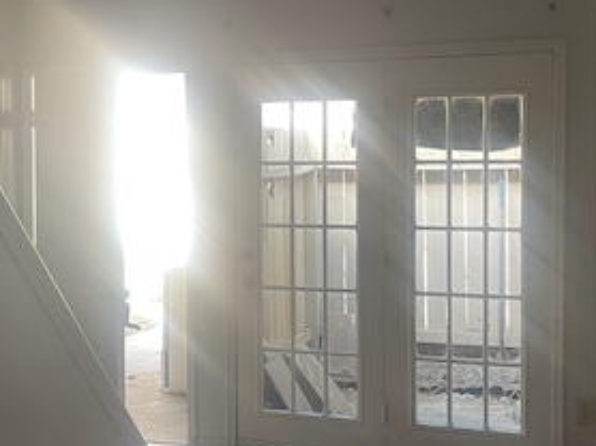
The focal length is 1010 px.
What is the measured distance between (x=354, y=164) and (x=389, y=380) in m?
1.06

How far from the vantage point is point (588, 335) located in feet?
15.7

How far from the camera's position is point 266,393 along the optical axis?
522 centimetres

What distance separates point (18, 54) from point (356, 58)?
1766mm

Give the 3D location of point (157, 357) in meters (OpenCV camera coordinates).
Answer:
(-1.10, 1.05, 7.92)

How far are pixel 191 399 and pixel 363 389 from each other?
2.92ft

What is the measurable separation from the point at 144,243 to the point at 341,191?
5370mm

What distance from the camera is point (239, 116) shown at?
5101 mm

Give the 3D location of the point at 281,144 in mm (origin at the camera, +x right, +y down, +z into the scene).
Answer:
(-84, -393, 5090)

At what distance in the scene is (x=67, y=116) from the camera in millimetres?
5348

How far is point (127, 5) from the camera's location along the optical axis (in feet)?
16.9

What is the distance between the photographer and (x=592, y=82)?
4.71 meters

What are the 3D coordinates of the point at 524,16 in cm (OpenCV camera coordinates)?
(101, -94, 475)

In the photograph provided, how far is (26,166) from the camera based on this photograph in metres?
5.20

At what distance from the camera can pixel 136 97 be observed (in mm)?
6414

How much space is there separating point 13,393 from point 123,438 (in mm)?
999

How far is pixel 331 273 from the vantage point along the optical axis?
508cm

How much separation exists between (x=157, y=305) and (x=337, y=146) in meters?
5.96
